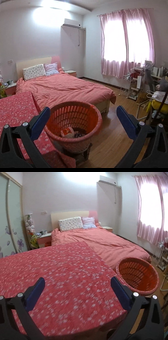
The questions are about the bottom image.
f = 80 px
Q: Is the distance from the camera to the red flowered cloth near (x=52, y=275) greater than the distance to the nightstand near (x=43, y=238)?
1: Yes 2: No
A: 2
Q: Tell me the distance from the viewpoint to the spot at pixel (x=32, y=265).
1: 0.25 m 2: 0.54 m 3: 0.78 m 4: 0.37 m
A: 4
Q: Check the photo: how much farther is the spot at pixel (x=72, y=210) than the spot at pixel (x=53, y=234)?
1: 0.59 m 2: 0.27 m
A: 2
Q: How far are the red flowered cloth near (x=52, y=275) and the nightstand near (x=43, y=238) from each other?
1: 1.89 m 2: 3.23 m 3: 5.52 m 4: 1.10 m
A: 1
Q: Between the spot at pixel (x=50, y=295) and the spot at pixel (x=49, y=226), what's closest to the camera?
1: the spot at pixel (x=50, y=295) 2: the spot at pixel (x=49, y=226)
A: 1
Q: the spot at pixel (x=43, y=264) further than 0.28 m from cam
1: Yes 2: No
A: 1
Q: What's the camera's distance to the spot at pixel (x=35, y=212)?
1: 2.46 m 2: 1.72 m
A: 2
Q: how far the spot at pixel (x=53, y=234) from the spot at pixel (x=49, y=226)
1: 0.24 m 2: 0.50 m
A: 2
